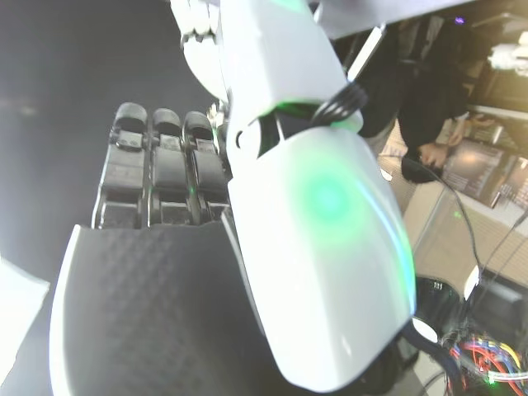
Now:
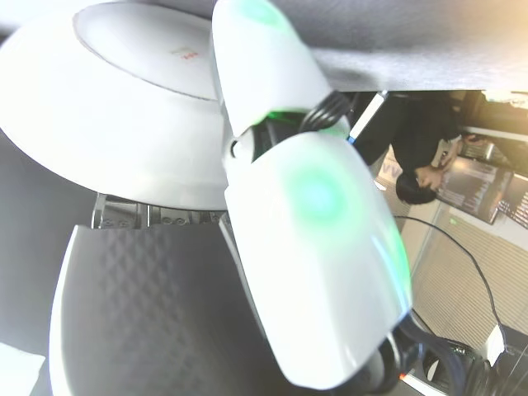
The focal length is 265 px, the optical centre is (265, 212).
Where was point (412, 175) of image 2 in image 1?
[417, 153]
